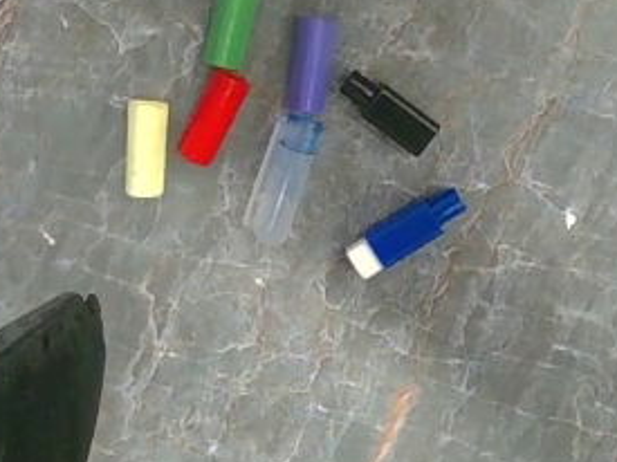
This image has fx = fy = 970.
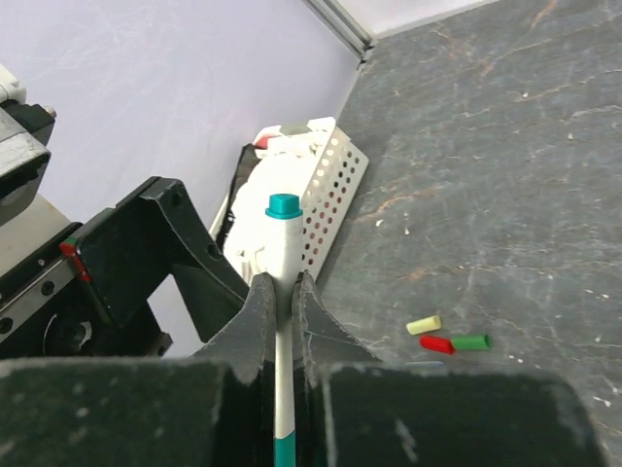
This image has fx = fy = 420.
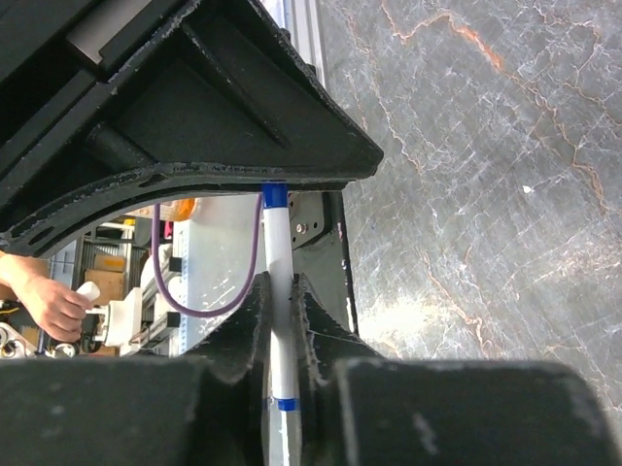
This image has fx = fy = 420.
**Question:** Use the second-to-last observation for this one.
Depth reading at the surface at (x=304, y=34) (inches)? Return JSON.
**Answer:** {"estimate_in": 28.2}

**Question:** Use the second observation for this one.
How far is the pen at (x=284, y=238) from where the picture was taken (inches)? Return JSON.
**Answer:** {"estimate_in": 5.1}

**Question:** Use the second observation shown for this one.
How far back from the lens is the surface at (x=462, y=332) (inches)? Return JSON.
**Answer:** {"estimate_in": 15.0}

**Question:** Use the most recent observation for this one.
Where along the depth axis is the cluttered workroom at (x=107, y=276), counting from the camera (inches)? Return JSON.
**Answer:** {"estimate_in": 130.3}

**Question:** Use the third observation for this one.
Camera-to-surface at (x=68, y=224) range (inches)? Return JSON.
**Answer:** {"estimate_in": 4.5}

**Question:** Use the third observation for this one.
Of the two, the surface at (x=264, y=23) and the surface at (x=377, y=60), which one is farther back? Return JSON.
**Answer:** {"estimate": "surface at (x=377, y=60)"}

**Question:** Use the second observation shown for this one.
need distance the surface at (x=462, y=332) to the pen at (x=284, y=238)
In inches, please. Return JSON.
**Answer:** {"estimate_in": 11.9}

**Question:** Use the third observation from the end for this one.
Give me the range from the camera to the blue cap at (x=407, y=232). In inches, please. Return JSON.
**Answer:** {"estimate_in": 12.4}

